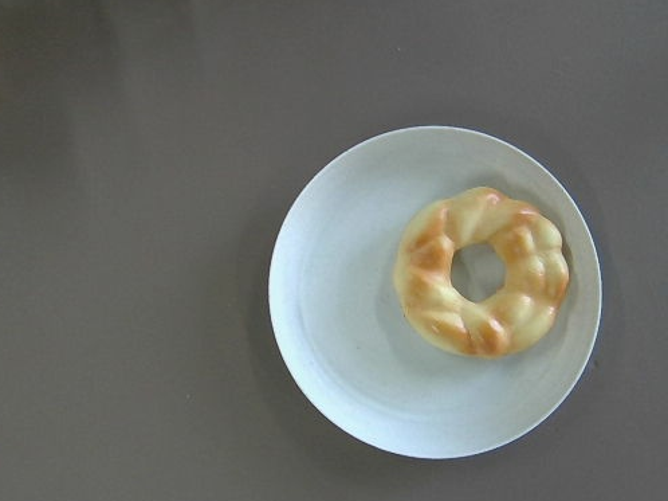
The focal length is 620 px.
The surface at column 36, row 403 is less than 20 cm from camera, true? No
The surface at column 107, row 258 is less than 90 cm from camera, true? Yes
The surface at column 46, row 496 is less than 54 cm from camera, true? Yes
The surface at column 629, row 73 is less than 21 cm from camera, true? No
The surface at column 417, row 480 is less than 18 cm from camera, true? No
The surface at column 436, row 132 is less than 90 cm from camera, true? Yes
